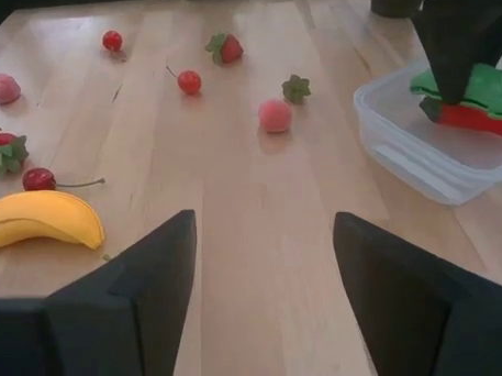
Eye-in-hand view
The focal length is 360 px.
Q1. To turn away from the red pepper at [459, 117], should the wrist camera pan left or right?
A1. left

Q2. A bar sliding in from the right side of the image would reach which one last, the red pepper at [459, 117] or the banana?
A2. the banana

Q3. To drag a selection box from the center of the banana to the center of the red pepper at [459, 117] in top-origin pixel coordinates, would the y displacement be positive or negative?
A3. negative

Q4. If the gripper's lateral error is its position minus the banana's, with leftward positive in the camera view, is that error positive or negative?
A4. negative

